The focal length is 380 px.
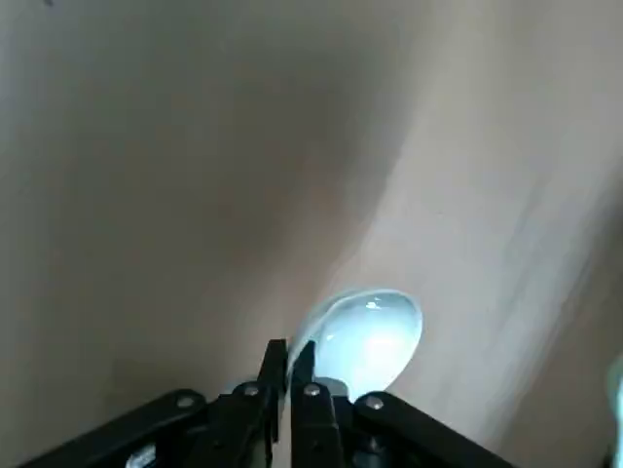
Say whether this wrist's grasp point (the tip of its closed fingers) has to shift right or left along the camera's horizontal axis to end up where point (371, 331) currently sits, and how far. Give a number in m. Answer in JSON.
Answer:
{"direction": "right", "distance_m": 0.032}

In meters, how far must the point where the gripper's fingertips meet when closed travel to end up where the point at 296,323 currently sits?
0.177

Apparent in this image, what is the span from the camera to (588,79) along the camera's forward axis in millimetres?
391

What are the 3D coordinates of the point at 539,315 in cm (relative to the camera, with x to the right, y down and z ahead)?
(30.8, 10.3, 51.0)

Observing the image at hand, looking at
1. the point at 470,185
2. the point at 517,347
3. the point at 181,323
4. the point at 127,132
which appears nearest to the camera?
the point at 127,132

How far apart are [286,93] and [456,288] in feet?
0.910

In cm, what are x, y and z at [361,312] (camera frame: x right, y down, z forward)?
(1.9, 2.9, 14.9)

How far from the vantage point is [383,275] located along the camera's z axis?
35.6 centimetres

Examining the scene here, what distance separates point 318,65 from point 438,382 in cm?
38.5

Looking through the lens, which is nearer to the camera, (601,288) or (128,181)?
(128,181)

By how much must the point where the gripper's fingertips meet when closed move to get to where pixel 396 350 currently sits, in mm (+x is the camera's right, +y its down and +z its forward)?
(44, -4, 4)

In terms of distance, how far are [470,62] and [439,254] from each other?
177 millimetres

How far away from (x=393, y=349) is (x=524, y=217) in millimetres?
340

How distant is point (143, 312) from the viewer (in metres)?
0.269

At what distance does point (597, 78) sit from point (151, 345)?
0.504 meters

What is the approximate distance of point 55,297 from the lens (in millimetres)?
240

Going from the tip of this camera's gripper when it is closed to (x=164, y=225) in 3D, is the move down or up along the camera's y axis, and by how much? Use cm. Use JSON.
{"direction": "up", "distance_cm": 6.0}

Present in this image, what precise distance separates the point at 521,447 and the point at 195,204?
27.02 inches

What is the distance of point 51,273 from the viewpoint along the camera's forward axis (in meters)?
0.234

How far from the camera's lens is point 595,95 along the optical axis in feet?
1.328

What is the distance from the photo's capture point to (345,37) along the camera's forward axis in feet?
0.866

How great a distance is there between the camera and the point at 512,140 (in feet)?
1.222

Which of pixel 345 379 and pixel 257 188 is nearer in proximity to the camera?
pixel 345 379

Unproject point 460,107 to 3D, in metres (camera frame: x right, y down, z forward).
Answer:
(0.130, -0.115, 0.329)

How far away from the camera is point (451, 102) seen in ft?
1.062

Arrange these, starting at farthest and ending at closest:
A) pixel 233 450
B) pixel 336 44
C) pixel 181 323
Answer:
pixel 181 323 → pixel 336 44 → pixel 233 450

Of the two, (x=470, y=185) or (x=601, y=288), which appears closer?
(x=470, y=185)
